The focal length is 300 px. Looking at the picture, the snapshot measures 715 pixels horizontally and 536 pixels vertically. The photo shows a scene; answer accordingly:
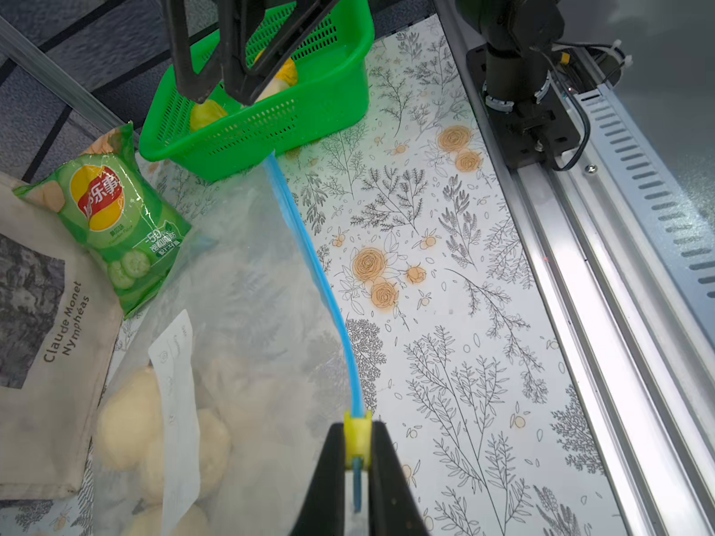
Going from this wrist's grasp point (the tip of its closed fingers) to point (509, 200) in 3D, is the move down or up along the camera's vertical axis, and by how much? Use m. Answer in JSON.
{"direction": "up", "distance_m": 0.115}

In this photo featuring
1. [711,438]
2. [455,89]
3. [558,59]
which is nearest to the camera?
[711,438]

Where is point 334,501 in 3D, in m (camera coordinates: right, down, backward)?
(-0.005, 0.047, -0.065)

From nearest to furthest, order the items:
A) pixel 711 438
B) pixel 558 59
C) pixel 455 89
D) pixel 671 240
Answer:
pixel 711 438
pixel 671 240
pixel 558 59
pixel 455 89

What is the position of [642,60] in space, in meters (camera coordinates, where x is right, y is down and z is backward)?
(0.301, -0.206, -0.322)

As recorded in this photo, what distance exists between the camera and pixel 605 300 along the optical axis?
0.248 meters

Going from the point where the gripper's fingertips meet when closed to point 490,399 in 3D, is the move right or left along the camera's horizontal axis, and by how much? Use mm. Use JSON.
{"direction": "right", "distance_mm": 108}

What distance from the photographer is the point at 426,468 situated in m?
0.241

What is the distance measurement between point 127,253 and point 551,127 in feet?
1.696

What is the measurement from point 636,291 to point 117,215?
549 mm

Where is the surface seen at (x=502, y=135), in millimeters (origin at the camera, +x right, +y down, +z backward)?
(160, -138, -335)

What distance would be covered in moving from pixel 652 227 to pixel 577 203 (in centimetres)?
5.7

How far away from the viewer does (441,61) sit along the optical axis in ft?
1.413

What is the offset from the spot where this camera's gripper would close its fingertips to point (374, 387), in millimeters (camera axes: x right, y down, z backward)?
(17, 54, -185)

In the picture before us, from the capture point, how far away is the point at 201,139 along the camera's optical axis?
402 millimetres

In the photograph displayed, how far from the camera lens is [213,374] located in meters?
0.342

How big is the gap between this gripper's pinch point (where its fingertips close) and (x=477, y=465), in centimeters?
18.7

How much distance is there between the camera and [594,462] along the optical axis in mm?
210

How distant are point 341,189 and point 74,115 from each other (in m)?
0.656

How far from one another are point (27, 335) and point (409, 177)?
467 millimetres

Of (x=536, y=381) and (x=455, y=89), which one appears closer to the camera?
(x=536, y=381)

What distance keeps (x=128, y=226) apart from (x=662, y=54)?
633mm

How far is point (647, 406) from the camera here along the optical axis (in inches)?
8.42

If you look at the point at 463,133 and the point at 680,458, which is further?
the point at 463,133

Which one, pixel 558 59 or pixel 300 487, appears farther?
pixel 558 59

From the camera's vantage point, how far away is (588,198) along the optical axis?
0.284m

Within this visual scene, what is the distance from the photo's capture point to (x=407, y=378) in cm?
27.4
